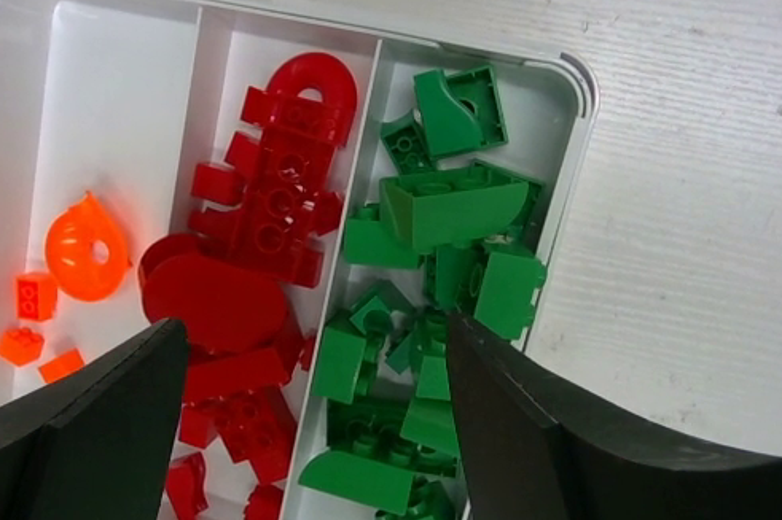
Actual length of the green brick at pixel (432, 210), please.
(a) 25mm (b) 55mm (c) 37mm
b
